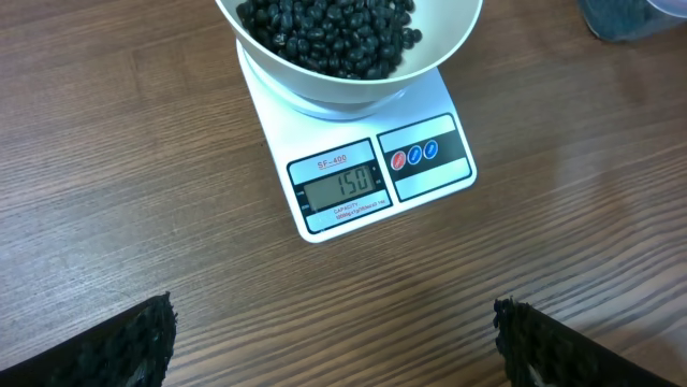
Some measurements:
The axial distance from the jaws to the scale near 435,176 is 18 centimetres.
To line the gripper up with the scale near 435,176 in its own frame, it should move 7 centimetres to the right and 4 centimetres down.
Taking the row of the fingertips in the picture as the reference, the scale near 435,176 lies above it.
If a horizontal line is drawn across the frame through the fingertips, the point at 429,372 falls below it.
